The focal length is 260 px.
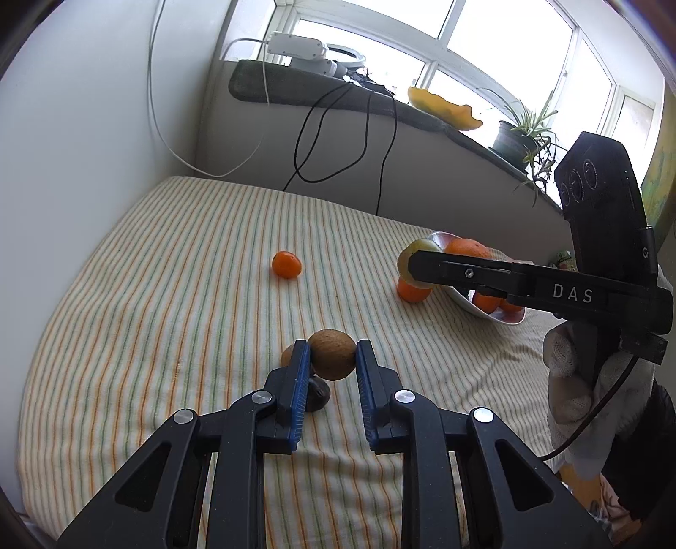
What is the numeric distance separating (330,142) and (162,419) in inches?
19.18

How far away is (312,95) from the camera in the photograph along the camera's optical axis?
383 millimetres

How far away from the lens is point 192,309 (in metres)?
0.182

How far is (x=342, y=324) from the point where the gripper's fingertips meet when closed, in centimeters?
9.5

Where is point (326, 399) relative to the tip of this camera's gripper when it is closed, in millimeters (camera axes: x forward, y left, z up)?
(21, 4, -42)

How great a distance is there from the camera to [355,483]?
123mm

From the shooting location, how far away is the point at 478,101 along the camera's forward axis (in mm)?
985

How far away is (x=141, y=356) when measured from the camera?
5.39 inches

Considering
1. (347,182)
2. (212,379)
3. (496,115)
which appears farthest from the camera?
(496,115)

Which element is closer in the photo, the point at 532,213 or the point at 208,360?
the point at 208,360

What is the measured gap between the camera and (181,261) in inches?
8.37

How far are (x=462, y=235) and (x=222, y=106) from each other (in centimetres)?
65.0

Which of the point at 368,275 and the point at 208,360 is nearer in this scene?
the point at 208,360

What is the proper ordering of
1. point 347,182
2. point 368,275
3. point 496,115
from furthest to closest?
point 496,115 > point 347,182 > point 368,275

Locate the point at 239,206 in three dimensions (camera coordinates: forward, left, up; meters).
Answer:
(0.307, 0.120, 0.093)

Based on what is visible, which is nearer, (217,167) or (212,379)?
(212,379)

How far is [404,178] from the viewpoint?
1.690 ft

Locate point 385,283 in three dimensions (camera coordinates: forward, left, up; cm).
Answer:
(28.7, -5.9, -0.4)

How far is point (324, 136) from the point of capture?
0.433 meters

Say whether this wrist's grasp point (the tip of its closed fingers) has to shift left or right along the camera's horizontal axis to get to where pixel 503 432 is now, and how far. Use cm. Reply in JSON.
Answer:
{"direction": "right", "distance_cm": 5.1}

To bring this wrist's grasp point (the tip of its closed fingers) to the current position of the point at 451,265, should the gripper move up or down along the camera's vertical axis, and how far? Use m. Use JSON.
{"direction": "up", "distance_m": 0.043}

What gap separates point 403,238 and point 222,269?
10.59 inches

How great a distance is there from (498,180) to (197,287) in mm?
682

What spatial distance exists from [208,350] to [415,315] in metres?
0.203

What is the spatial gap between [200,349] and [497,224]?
751 mm

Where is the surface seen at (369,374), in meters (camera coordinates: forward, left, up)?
(0.094, -0.014, -0.037)

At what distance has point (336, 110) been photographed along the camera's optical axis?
40.3 cm
